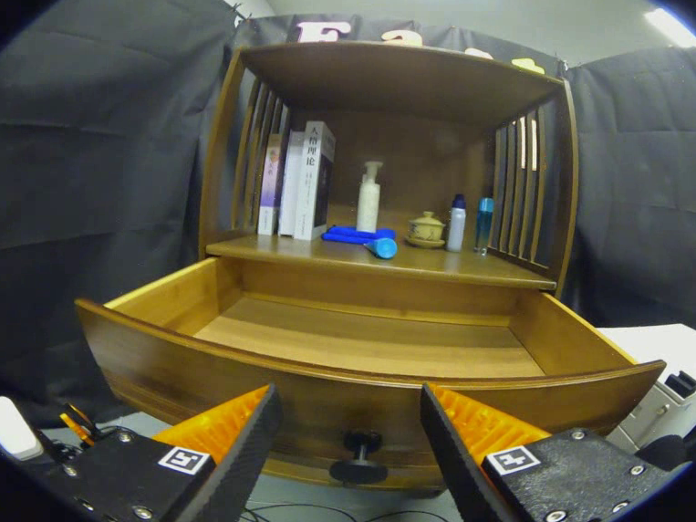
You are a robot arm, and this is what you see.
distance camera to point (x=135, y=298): 23 centimeters
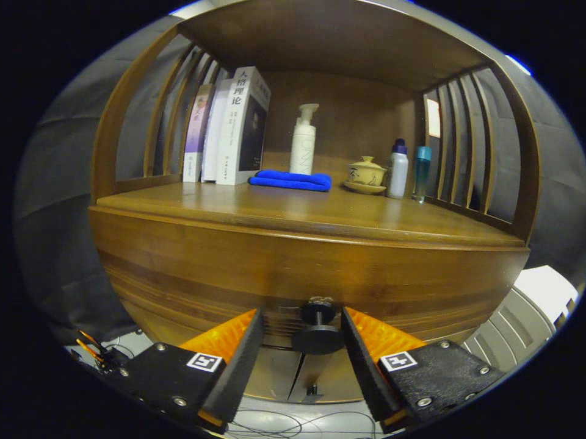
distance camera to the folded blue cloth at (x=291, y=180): 32 centimeters
